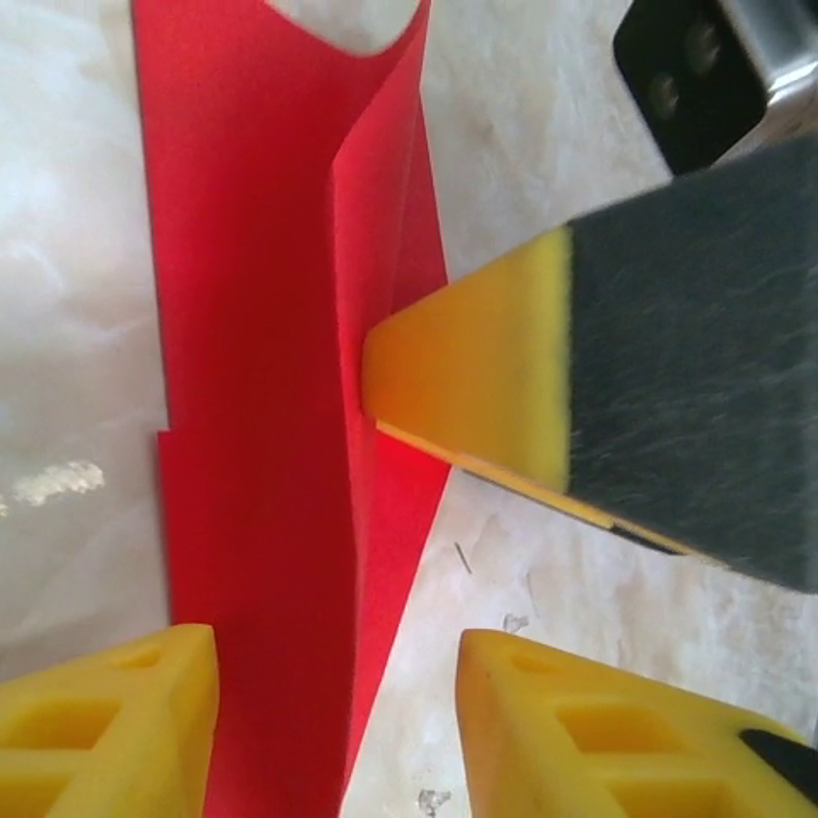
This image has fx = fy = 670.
In the left-right direction, how far is the folded red paper at [259, 341] from the fingers, in centimetres? Answer: left: 1.4
What's the vertical misalignment between the gripper heading and the folded red paper at [259, 341], seen in the wrist cam, in centimetres? Answer: up: 3.2
Tell me the distance from the viewpoint to the folded red paper at [259, 341]. (Unit: centimetres) Just the number. Answer: 11.7
